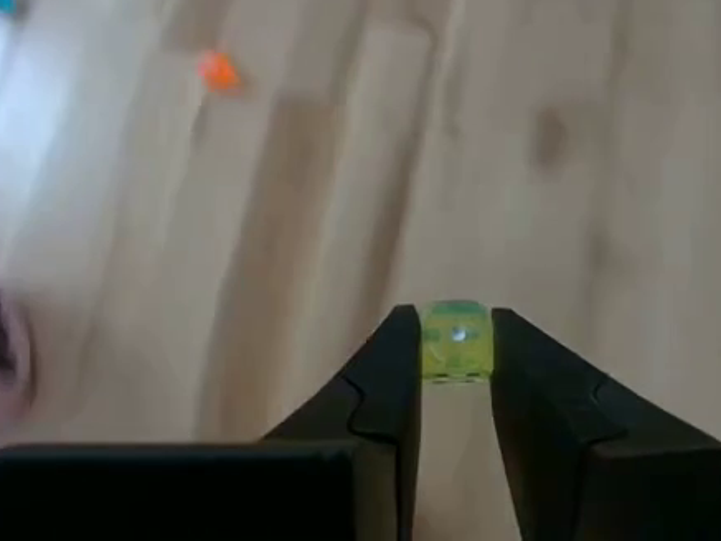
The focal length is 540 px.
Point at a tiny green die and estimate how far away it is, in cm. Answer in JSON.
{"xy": [452, 343], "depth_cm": 9.6}
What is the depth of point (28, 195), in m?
0.317
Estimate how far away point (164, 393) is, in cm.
27.6
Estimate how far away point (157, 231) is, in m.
0.299
